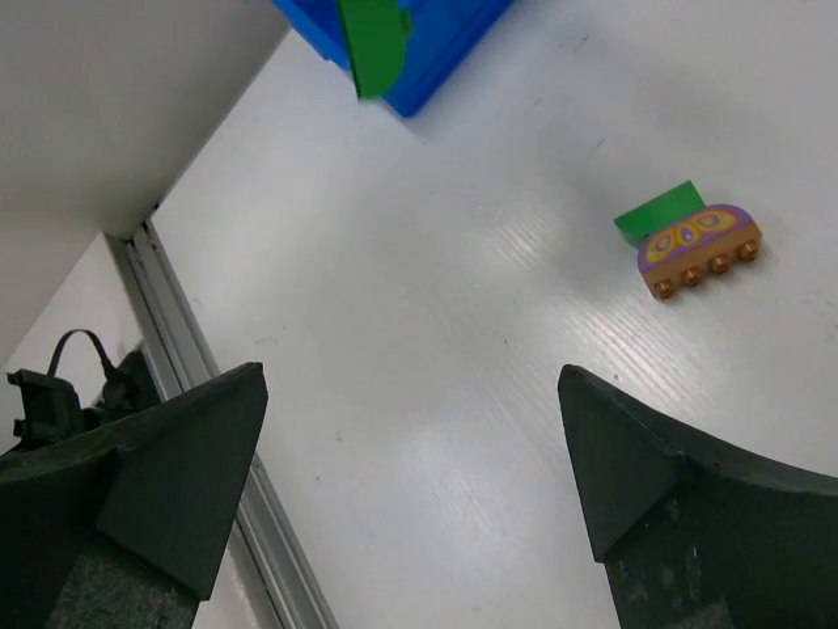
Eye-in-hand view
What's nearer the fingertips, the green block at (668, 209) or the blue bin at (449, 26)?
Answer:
The green block.
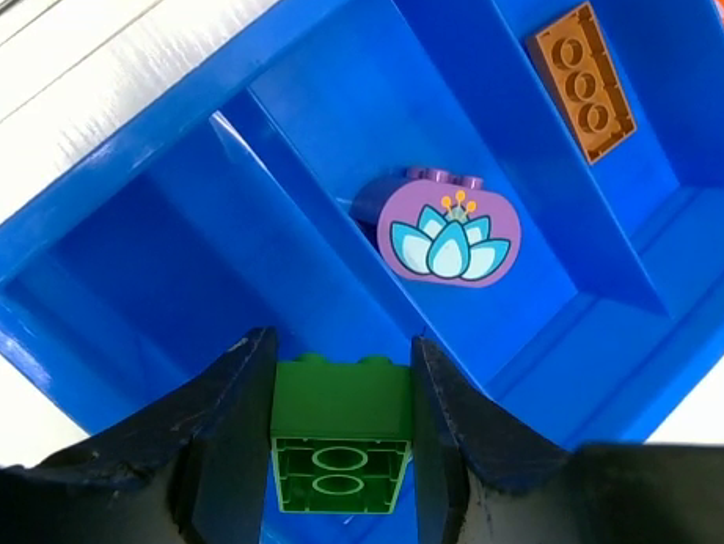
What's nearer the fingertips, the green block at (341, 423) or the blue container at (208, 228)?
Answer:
The green block.
